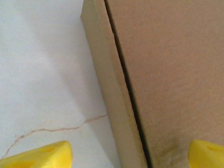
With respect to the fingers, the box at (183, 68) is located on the right.
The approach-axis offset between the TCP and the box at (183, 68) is 2.9 centimetres.
